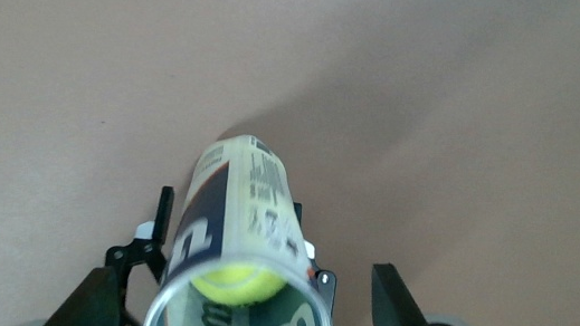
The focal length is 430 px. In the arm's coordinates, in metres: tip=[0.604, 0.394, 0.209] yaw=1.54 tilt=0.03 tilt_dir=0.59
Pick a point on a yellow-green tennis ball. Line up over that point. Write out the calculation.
Yellow-green tennis ball: at (238, 284)
Going straight down, the gripper lands at: (249, 216)
Gap right in the picture: about -0.008 m
Gap up in the picture: about -0.049 m
Picture right, in the arm's axes = (cos(yaw), sin(yaw)) = (cos(1.54), sin(1.54)) = (0.031, 1.000)
Picture up, in the arm's axes = (-sin(yaw), cos(yaw)) = (-1.000, 0.031)
Move = gap right * picture right + gap up * picture up = -0.008 * (0.031, 1.000) + (-0.049) * (-1.000, 0.031) = (0.049, -0.010) m
New position = tip + move = (0.604, 0.394) + (0.049, -0.010) = (0.653, 0.384) m
Distance to move = sqrt(0.049^2 + (-0.010)^2) = 0.050 m
Lined up before the move (within 0.02 m)? 0.050 >= 0.02, so no
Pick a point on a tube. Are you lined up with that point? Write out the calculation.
Tube: at (238, 203)
Going straight down, the gripper lands at: (249, 216)
Gap right in the picture: about -0.006 m
Gap up in the picture: about 0.002 m
Picture right, in the arm's axes = (cos(yaw), sin(yaw)) = (cos(1.54), sin(1.54)) = (0.031, 1.000)
Picture up, in the arm's axes = (-sin(yaw), cos(yaw)) = (-1.000, 0.031)
Move = gap right * picture right + gap up * picture up = -0.006 * (0.031, 1.000) + 0.002 * (-1.000, 0.031) = (-0.002, -0.006) m
New position = tip + move = (0.604, 0.394) + (-0.002, -0.006) = (0.602, 0.388) m
Distance to move = sqrt((-0.002)^2 + (-0.006)^2) = 0.006 m
Lined up (within 0.02 m)? 0.006 < 0.02, so yes
